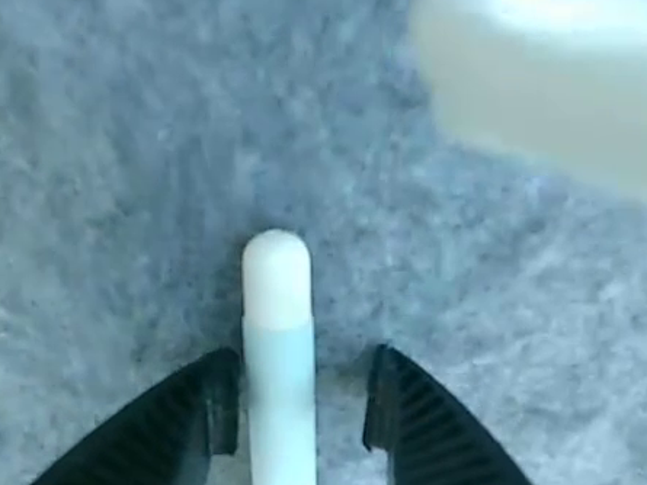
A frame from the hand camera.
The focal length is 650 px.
The white-capped stick at pixel (278,318) is at a depth of 11.6 cm.
The spot at (383,469) has a depth from the camera of 13.5 cm.
In camera coordinates, the spot at (354,192) has a depth of 11.5 cm.
The white-capped stick at pixel (278,318) and the spot at (354,192) sit about 2.6 cm from each other.
Going straight from the spot at (535,215) to the spot at (628,116) covers 2.2 cm.
Along the camera's viewing axis, the spot at (628,116) is 11.3 cm out.
